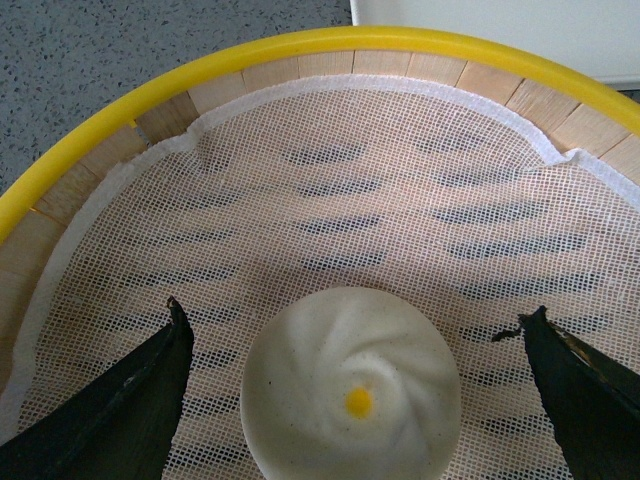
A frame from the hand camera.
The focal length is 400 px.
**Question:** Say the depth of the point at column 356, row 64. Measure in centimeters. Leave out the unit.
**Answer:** 12.3

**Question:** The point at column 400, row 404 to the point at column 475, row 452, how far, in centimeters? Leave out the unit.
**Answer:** 4.6

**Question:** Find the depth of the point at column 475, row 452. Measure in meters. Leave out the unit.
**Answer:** 0.113

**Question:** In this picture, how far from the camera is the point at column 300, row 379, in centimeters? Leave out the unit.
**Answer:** 8.9

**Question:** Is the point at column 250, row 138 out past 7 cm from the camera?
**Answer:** Yes

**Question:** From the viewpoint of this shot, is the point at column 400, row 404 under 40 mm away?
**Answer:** No

